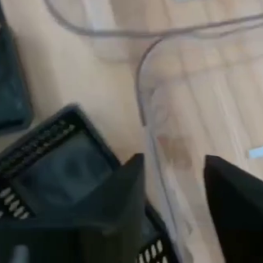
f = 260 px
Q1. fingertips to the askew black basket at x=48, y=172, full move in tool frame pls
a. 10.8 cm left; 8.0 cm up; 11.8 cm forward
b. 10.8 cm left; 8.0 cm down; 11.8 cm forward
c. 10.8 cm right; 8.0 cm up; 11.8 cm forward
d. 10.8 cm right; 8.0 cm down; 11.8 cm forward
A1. b. 10.8 cm left; 8.0 cm down; 11.8 cm forward

